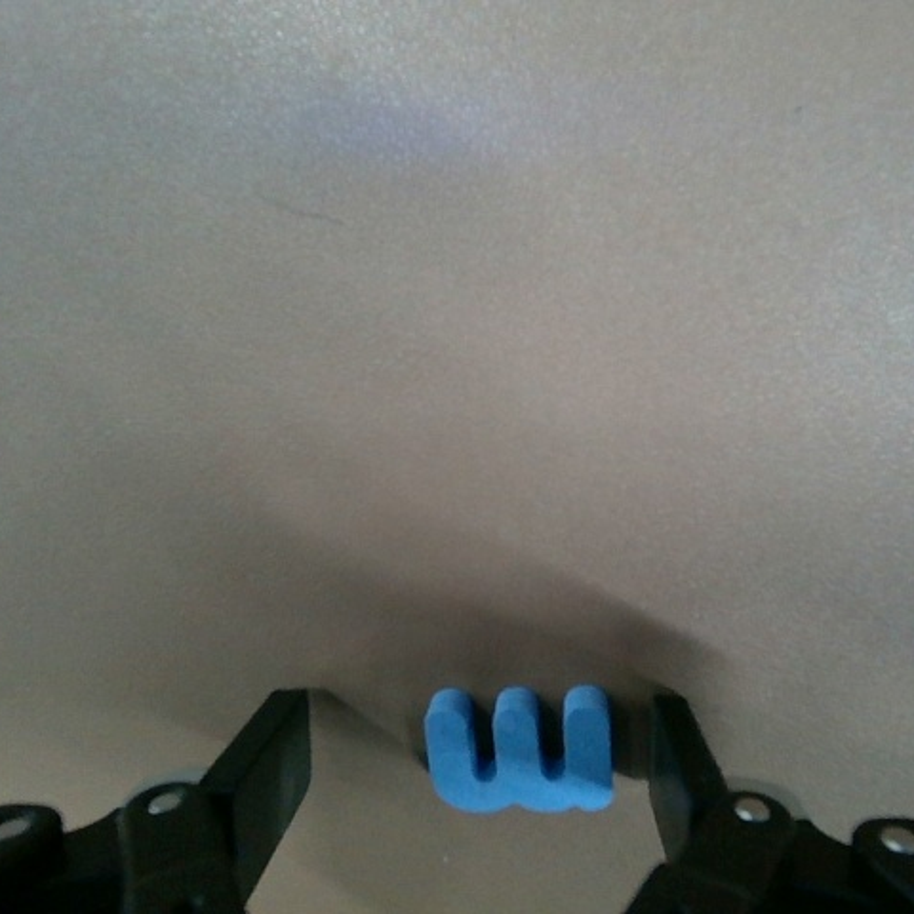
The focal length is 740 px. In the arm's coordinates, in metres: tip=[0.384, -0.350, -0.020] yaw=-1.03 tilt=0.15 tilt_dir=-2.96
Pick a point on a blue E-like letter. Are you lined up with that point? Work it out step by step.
Blue E-like letter: at (520, 753)
Going straight down, the gripper lands at: (479, 744)
Offset right in the image ≈ 0.011 m
Offset up in the image ≈ 0.010 m
Image right, in the arm's axes = (cos(yaw), sin(yaw)) = (cos(-1.03), sin(-1.03)) = (0.515, -0.857)
Image up, in the arm's axes = (-sin(yaw), cos(yaw)) = (0.857, 0.515)
Move = offset right × image right + offset up × image up = 0.011 × (0.515, -0.857) + 0.010 × (0.857, 0.515) = (0.014, -0.004) m
New position = tip + move = (0.384, -0.350) + (0.014, -0.004) = (0.398, -0.354) m
Distance to move = √(0.014² + (-0.004)²) = 0.015 m
Lined up (within 0.02 m)? 0.015 < 0.02, so yes
